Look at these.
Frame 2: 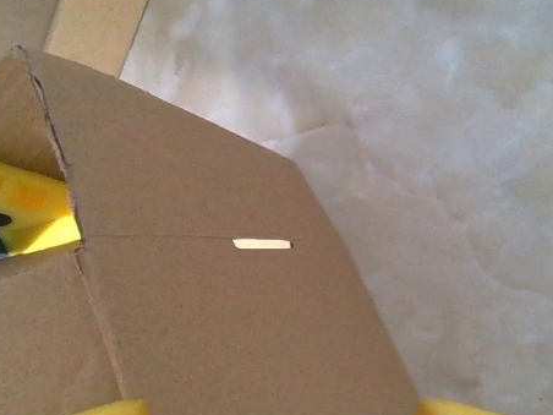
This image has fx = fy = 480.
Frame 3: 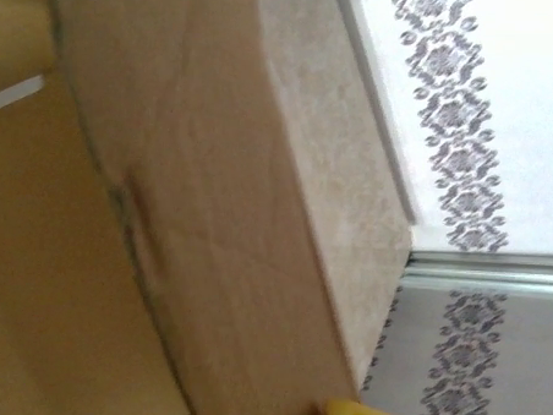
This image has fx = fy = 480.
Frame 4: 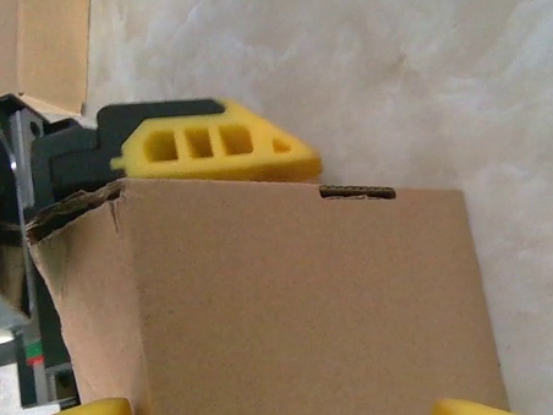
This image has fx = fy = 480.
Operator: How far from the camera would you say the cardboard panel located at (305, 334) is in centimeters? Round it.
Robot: 12 centimetres
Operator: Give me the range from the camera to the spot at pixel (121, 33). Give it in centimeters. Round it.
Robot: 36 centimetres
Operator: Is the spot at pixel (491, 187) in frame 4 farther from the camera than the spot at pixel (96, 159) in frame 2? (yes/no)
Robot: yes
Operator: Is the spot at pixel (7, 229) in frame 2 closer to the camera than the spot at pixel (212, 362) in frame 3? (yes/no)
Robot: no
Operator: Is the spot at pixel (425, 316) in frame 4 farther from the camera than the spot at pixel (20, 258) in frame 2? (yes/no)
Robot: yes
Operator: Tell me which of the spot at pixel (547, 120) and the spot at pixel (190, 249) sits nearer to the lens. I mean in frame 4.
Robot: the spot at pixel (190, 249)
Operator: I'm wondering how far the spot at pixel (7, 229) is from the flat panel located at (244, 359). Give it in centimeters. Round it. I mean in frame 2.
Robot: 8 centimetres
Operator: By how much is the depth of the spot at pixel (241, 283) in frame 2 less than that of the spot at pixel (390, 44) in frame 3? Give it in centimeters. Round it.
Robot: 34 centimetres
